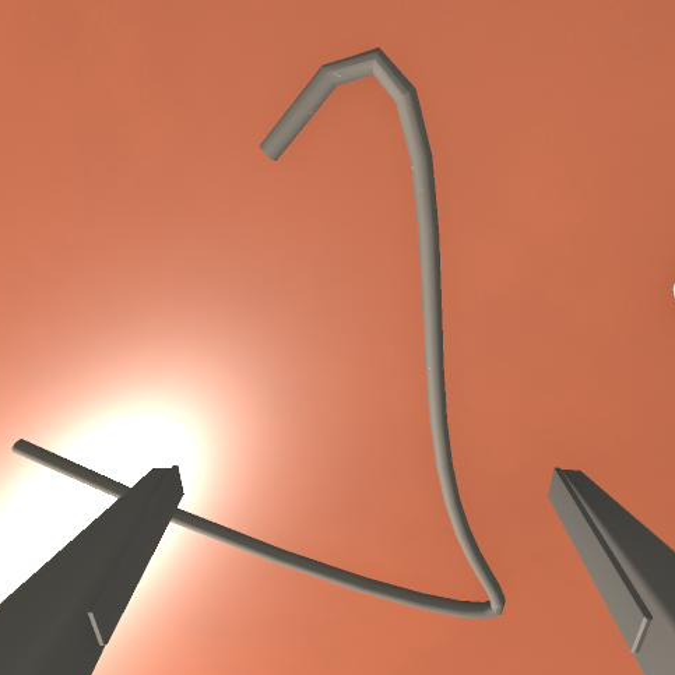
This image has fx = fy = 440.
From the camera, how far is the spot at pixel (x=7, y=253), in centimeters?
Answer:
13.3
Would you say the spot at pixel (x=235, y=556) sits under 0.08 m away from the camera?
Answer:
no
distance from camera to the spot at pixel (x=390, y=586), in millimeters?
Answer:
154
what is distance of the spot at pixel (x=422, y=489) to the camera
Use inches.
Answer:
5.5
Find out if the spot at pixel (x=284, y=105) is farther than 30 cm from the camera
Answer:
no
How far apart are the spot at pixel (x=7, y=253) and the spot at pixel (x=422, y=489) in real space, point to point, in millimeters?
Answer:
143
